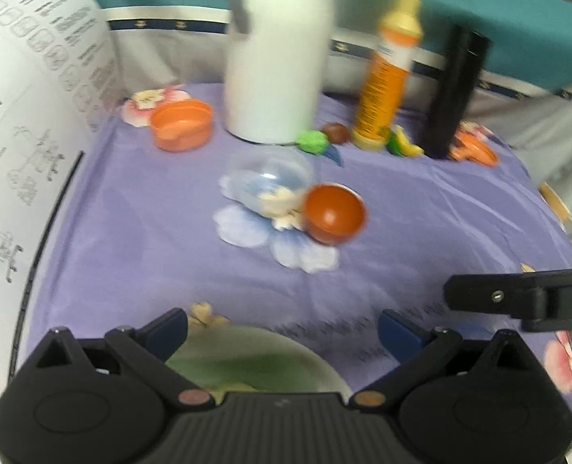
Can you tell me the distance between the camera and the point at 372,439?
0.045 metres

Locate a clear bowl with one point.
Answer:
(268, 176)

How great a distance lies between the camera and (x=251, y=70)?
329 mm

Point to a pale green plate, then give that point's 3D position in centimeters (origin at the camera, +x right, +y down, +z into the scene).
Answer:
[254,359], at (-2.3, 9.3, 20.4)

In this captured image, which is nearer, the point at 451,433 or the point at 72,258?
the point at 451,433

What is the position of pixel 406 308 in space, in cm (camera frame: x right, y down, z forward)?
(11.5, 7.3, 26.1)

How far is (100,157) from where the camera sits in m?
0.334

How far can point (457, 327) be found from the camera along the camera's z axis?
25.2 centimetres

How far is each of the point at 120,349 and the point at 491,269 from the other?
38.3 centimetres

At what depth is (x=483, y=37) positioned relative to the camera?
0.287m

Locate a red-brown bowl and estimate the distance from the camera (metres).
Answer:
(333, 214), 0.310 metres

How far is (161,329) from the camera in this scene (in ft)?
0.364

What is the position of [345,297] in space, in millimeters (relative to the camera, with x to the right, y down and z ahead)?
(54, 60, 264)

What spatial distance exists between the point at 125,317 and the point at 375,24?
521 mm

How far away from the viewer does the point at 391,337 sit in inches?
4.82

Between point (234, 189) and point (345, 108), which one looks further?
point (345, 108)

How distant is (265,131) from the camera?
1.283ft

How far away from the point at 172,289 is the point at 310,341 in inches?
5.03

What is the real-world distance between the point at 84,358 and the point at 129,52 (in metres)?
0.563

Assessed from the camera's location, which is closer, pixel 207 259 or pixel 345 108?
pixel 207 259
